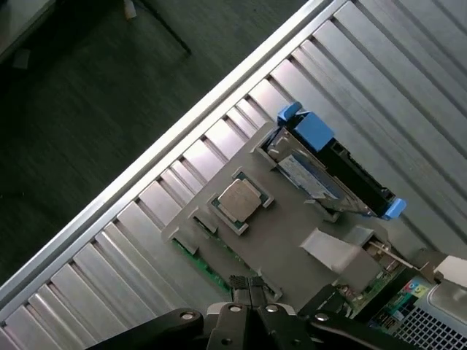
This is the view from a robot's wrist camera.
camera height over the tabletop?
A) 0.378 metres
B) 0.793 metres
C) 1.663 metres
A) 0.378 metres
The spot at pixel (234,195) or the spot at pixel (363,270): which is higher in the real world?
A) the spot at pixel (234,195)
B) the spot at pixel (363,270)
B) the spot at pixel (363,270)
